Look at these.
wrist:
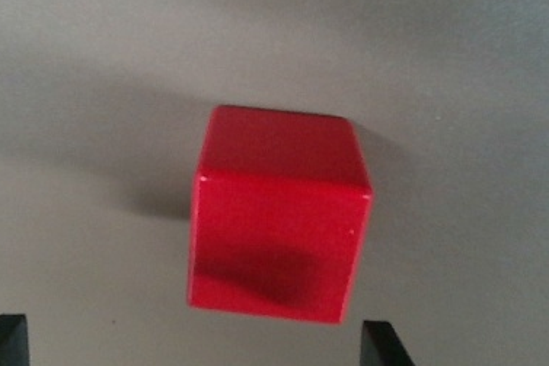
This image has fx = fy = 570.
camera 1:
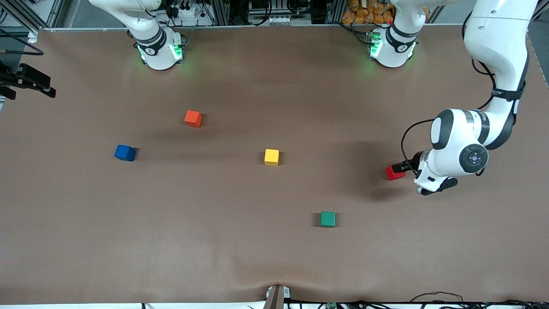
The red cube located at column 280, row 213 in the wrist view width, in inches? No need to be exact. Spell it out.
Two inches

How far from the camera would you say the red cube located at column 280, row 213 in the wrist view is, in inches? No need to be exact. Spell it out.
Six inches

